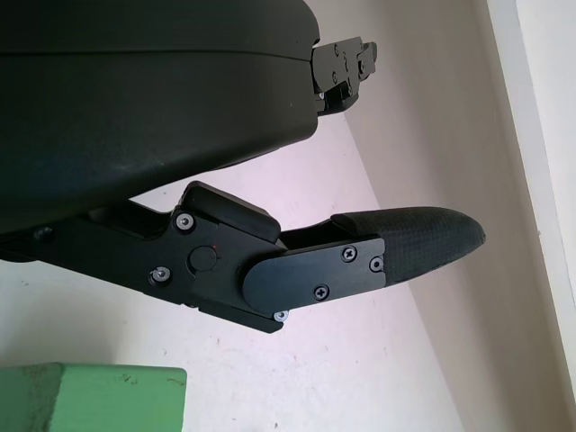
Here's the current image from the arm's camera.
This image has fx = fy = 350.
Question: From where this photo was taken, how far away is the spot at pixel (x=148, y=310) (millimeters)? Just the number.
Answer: 181

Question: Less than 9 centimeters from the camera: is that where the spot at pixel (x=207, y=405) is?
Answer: no

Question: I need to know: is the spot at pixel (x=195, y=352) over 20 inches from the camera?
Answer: no

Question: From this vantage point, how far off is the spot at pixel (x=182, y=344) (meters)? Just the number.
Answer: 0.195

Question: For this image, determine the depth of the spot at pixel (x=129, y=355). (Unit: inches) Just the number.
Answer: 6.6

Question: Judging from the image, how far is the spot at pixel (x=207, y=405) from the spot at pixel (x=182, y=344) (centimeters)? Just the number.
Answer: 3.9

